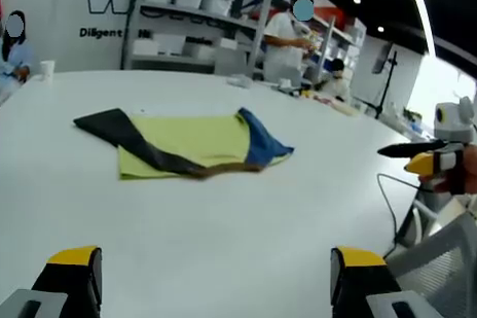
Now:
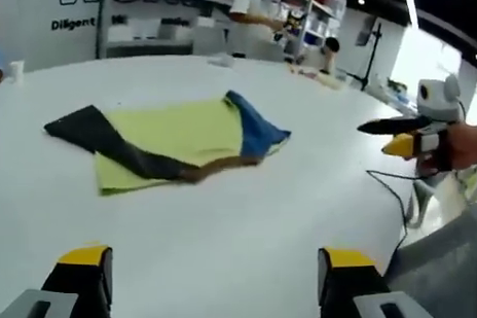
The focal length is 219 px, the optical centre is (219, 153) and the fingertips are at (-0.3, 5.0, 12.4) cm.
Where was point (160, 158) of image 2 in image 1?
[174, 156]
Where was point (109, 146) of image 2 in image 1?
[131, 143]
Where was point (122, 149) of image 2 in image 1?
[142, 147]
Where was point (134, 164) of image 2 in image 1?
[151, 159]
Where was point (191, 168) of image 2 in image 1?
[198, 167]
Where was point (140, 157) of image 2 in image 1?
[156, 155]
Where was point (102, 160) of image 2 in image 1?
[124, 153]
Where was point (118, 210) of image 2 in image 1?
[134, 195]
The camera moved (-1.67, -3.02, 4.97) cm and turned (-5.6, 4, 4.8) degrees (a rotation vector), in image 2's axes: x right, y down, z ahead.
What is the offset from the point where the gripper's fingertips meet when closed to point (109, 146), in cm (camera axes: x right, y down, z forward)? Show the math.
Same point in image 1: (131, 143)
Lens distortion: noticeable, but triangulation still works here
With the camera's turn undone = (131, 143) rotated by (5.6, -4, -4.8) degrees = (110, 129)
Shift in y = 129 - 146 = -17 px
Pixels from centre = 129 - 153 = -24 px
Depth = (focal length × move down - pixels from centre × move ahead) / shift = (219 × (-3.02) - (-24) × 4.97) / (-17) = (-661.38 - (-119.28)) / (-17) = -542.1 / (-17) = 31.9 cm
Right of the camera ≈ -17.6 cm
Down from the camera ≈ -1.0 cm
Offset = (right, down, depth) - fingertips = (-17.6, -1.0, 31.9) - (-0.3, 5.0, 12.4) = (-17.3, -6.0, 19.5) cm
If I closed now, would that point be between the fingertips? no
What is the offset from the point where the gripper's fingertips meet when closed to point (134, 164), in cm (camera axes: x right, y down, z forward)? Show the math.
Same point in image 1: (151, 159)
Lens distortion: small
With the camera's turn undone = (151, 159) rotated by (5.6, -4, -4.8) degrees = (134, 144)
Shift in y = 144 - 164 = -20 px
Pixels from centre = 144 - 153 = -9 px
Depth = (focal length × move down - pixels from centre × move ahead) / shift = (219 × (-3.02) - (-9) × 4.97) / (-20) = (-661.38 - (-44.73)) / (-20) = -616.65 / (-20) = 30.8 cm
Right of the camera ≈ -12.7 cm
Down from the camera ≈ 1.6 cm
Offset = (right, down, depth) - fingertips = (-12.7, 1.6, 30.8) - (-0.3, 5.0, 12.4) = (-12.4, -3.4, 18.4) cm
If I closed now, would that point be between the fingertips? no
